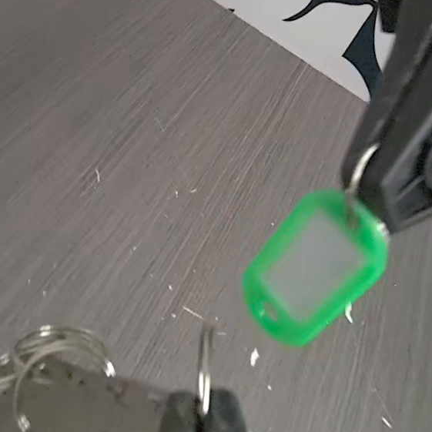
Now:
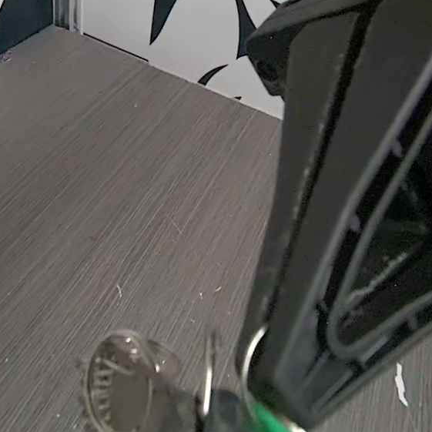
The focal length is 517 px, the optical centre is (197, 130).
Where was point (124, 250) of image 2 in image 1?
[106, 138]
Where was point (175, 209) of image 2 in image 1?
[160, 107]
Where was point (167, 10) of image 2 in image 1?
out of view
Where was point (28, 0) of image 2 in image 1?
out of view
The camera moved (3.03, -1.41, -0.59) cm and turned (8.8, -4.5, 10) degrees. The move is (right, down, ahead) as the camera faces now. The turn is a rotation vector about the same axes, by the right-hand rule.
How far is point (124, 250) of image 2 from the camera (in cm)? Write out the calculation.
Match in image 1: (106, 138)
Lens distortion: small, but non-square pixels can throw off triangulation
Depth ≈ 48.8 cm
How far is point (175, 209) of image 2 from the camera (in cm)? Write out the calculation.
Match in image 1: (160, 107)
Lens distortion: small, but non-square pixels can throw off triangulation
Depth ≈ 54.1 cm
